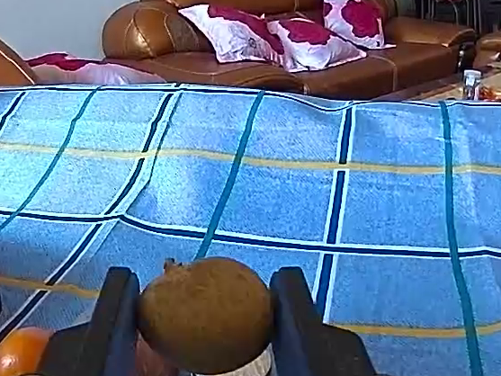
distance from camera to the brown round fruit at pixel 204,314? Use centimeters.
about 10.5 cm
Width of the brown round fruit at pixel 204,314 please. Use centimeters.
about 2.7 cm
